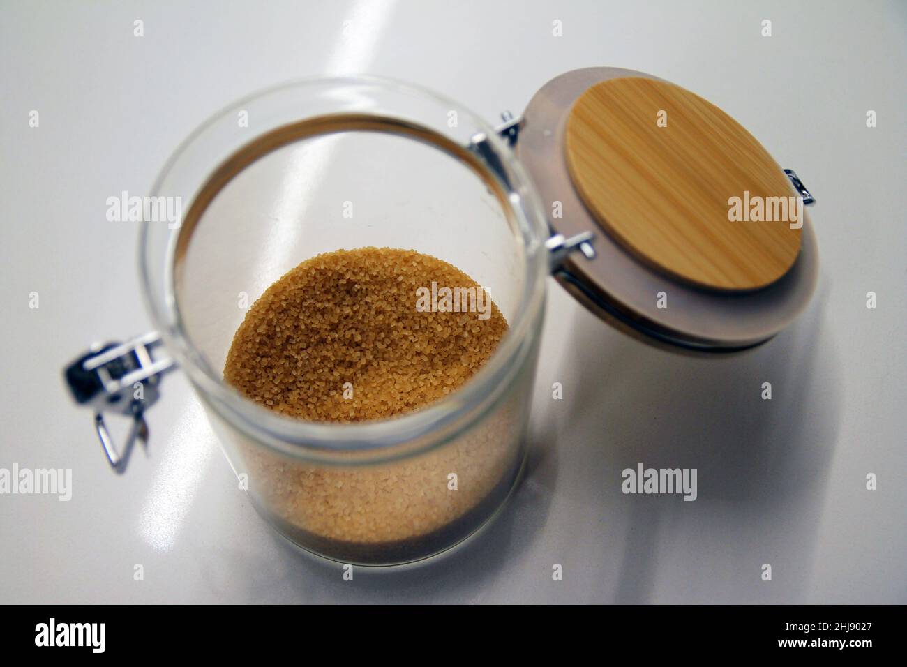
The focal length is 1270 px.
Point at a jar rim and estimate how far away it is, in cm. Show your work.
Location: (368, 431)
Endpoints: (204, 398), (520, 166)
Span in the image = √((520 − 204)² + (398 − 166)²) = 392 px
True span ≈ 9.6 cm
Depth = focal length × true span / span in the image = 1270 × 9.6 / 392 = 31.1 cm
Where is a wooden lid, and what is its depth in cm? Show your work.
Location: (680, 184)
Endpoints: (577, 99), (788, 269)
Span in the image = √((788 − 577)² + (269 − 99)²) = 271 px
True span ≈ 7.4 cm
Depth = focal length × true span / span in the image = 1270 × 7.4 / 271 = 34.7 cm
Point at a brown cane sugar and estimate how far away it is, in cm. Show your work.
Location: (371, 376)
Endpoints: (338, 250), (404, 558)
Span in the image = √((404 − 338)² + (558 − 250)²) = 315 px
True span ≈ 9.0 cm
Depth = focal length × true span / span in the image = 1270 × 9.0 / 315 = 36.3 cm
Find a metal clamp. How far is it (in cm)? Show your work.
Location: (118, 388)
Endpoints: (114, 469), (126, 342)
Span in the image = √((126 − 114)² + (469 − 342)²) = 128 px
True span ≈ 3.2 cm
Depth = focal length × true span / span in the image = 1270 × 3.2 / 128 = 31.8 cm
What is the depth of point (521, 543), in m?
0.375
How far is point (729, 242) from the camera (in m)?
0.341
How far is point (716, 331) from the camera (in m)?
0.331
